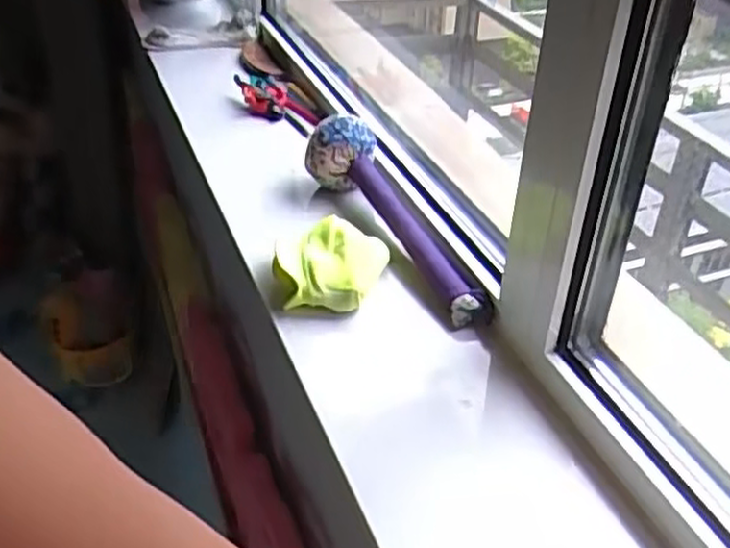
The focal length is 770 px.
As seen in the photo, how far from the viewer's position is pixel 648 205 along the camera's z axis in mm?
1468

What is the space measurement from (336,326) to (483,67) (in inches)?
57.35

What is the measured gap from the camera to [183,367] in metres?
1.63

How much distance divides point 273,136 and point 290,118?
3.7 centimetres

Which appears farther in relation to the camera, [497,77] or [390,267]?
[497,77]

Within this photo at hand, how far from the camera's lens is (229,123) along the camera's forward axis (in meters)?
1.06

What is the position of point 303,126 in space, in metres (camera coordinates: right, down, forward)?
(-0.082, -0.195, 1.017)

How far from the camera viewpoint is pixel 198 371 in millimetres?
1582

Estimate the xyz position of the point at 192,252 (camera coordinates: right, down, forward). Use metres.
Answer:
(-0.333, -0.042, 1.496)

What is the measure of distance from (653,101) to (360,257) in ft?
1.04

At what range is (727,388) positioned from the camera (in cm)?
78.7

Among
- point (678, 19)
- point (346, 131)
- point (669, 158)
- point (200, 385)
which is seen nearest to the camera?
point (678, 19)

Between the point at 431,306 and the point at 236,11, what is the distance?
0.76 metres

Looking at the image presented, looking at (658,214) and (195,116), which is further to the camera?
(658,214)

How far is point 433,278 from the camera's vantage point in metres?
0.73

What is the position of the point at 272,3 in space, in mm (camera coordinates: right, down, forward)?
(-163, -475, 1354)

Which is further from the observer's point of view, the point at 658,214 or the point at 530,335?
the point at 658,214

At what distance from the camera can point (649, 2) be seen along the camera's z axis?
467 millimetres

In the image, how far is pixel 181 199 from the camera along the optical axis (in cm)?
152.7

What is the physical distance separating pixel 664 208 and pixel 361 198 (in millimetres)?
858

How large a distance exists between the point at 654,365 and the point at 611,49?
458mm

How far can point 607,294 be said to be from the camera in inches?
24.33

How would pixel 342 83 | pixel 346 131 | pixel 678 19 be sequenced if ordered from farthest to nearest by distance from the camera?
1. pixel 342 83
2. pixel 346 131
3. pixel 678 19
